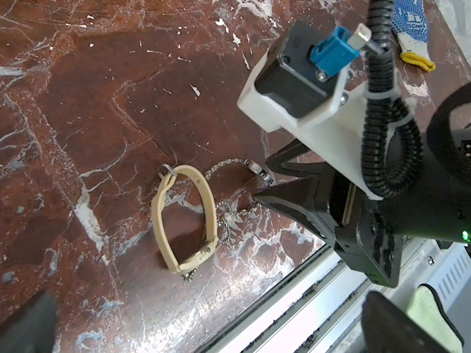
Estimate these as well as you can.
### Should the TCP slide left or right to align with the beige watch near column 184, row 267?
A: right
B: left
B

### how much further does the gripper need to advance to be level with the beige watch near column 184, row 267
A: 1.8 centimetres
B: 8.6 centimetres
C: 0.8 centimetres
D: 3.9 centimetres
B

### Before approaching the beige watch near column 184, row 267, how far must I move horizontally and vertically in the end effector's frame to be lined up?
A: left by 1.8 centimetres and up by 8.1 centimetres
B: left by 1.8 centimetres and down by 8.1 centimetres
B

